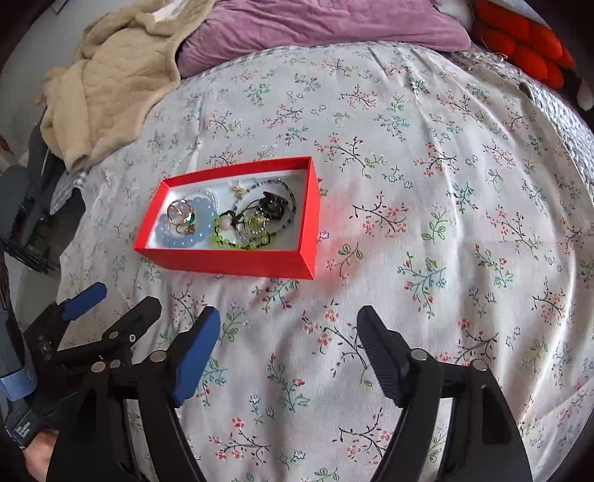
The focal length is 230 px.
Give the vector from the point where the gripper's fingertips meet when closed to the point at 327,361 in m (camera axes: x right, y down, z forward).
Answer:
(0.028, 0.052, 0.036)

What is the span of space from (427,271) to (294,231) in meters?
0.12

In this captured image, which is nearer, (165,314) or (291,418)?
(291,418)

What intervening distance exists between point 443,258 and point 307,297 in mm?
128

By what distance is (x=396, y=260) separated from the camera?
0.18 metres

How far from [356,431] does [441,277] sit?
0.15m

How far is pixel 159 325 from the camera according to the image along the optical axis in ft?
0.73

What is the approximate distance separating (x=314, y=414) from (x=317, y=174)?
0.778ft

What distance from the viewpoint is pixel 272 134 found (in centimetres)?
28.6

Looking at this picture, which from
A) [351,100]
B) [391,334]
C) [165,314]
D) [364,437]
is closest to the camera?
[391,334]

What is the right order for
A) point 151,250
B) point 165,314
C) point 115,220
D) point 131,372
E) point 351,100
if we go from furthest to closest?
1. point 115,220
2. point 351,100
3. point 165,314
4. point 151,250
5. point 131,372

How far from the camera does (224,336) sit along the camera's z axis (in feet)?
0.65

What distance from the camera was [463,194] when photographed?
0.604 feet

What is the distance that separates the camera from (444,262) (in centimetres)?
16.8

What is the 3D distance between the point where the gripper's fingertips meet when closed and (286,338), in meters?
0.07

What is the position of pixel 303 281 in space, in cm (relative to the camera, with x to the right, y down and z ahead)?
(1.2, 2.8, 20.0)

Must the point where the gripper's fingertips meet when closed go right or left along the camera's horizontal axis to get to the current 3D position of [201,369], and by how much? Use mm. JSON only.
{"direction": "left", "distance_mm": 38}

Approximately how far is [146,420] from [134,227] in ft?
1.09

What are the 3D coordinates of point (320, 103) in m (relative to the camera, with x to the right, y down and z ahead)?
(0.045, -0.218, 0.285)

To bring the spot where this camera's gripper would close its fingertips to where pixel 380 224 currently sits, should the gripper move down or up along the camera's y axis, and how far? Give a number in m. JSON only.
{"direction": "up", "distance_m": 0.061}

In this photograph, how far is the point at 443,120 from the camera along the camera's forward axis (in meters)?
0.22

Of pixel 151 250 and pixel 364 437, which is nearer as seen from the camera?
pixel 364 437

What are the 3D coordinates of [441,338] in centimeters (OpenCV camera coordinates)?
(12.3, 7.2, 14.6)

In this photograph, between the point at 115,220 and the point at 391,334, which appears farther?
the point at 115,220

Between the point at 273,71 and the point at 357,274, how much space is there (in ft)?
1.24

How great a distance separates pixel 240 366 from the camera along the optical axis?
0.18 m

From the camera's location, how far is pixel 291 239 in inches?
7.24
